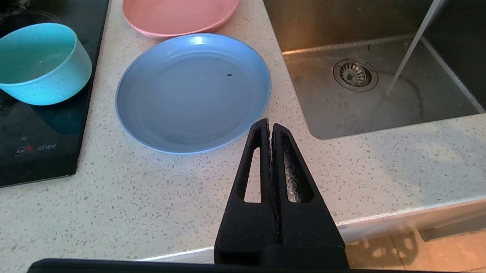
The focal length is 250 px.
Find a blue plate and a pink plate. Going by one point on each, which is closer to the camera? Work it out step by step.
Blue plate: at (194, 85), depth ≈ 35.0 cm
Pink plate: at (162, 18), depth ≈ 42.9 cm
Compare the depths: 35.0 < 42.9
Closer to the camera: blue plate
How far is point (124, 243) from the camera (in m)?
0.255
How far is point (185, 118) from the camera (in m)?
0.325
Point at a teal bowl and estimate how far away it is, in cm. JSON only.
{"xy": [43, 78], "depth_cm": 28.3}
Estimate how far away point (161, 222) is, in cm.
26.4
